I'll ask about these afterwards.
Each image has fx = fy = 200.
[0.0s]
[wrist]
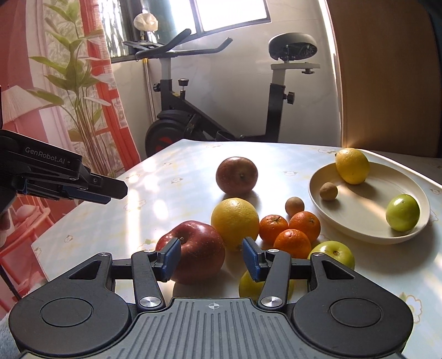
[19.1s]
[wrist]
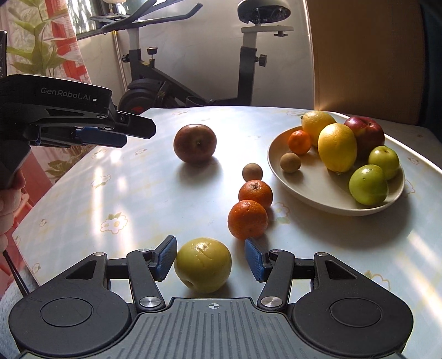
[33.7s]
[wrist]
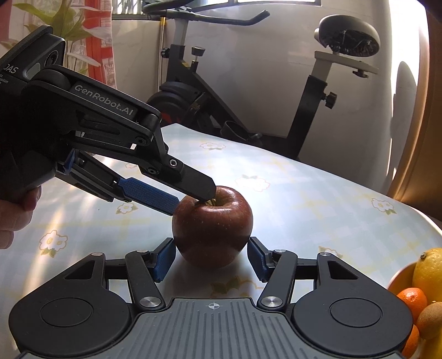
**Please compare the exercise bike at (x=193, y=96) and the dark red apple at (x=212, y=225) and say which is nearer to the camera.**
Pretty sure it's the dark red apple.

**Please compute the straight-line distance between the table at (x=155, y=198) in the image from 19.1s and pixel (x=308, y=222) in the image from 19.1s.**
Around 195 millimetres, point to point.

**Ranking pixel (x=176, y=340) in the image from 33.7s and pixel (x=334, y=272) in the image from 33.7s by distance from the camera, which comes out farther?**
Pixel (x=334, y=272) in the image from 33.7s is farther.

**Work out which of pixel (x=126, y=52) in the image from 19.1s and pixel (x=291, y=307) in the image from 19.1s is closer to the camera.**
It's pixel (x=291, y=307) in the image from 19.1s.

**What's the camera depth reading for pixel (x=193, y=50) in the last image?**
Roughly 650 millimetres.

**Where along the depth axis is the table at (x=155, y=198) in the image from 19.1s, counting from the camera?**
Close to 276 millimetres.

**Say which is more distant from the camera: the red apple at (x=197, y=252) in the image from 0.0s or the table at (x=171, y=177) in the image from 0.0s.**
The table, by depth.

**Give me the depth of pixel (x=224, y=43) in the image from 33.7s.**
The depth is 831 millimetres.

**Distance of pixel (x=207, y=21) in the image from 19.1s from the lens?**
Around 814 millimetres.

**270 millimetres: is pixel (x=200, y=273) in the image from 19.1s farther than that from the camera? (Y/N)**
N

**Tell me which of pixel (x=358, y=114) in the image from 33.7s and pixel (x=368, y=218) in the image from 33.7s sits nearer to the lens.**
Pixel (x=368, y=218) in the image from 33.7s, it seems.

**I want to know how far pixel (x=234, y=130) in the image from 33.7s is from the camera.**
Roughly 584 millimetres.

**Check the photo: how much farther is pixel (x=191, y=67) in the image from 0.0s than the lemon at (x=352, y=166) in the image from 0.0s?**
866 millimetres more distance.

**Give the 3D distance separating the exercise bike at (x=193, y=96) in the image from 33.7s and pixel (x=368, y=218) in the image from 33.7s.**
It's about 745 millimetres.

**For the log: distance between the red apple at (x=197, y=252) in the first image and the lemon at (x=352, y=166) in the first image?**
252 millimetres

